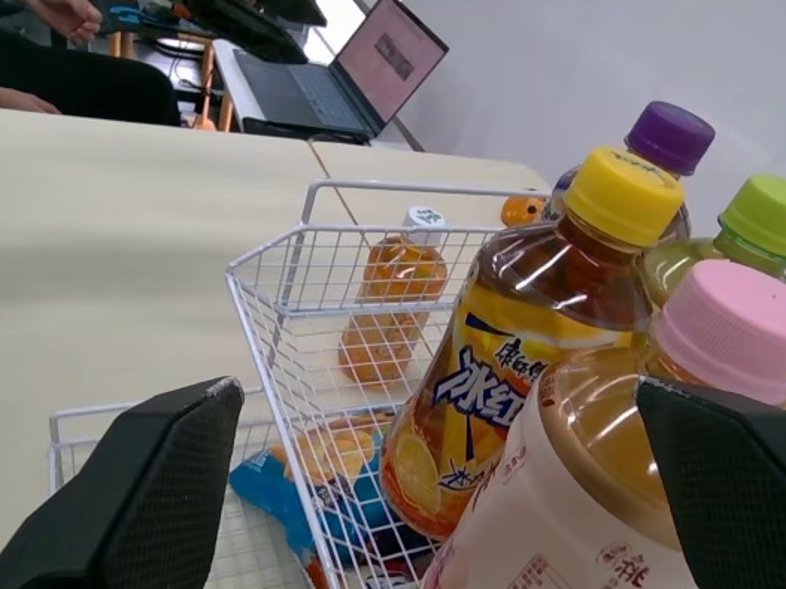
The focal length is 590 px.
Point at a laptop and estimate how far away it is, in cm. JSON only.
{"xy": [351, 96], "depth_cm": 126.7}
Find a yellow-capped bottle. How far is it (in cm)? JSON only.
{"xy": [552, 290], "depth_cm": 16.9}
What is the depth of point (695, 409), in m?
0.086
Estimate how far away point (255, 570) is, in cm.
35.4
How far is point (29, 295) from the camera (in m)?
0.454
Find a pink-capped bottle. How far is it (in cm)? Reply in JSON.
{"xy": [560, 573], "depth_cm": 13.4}
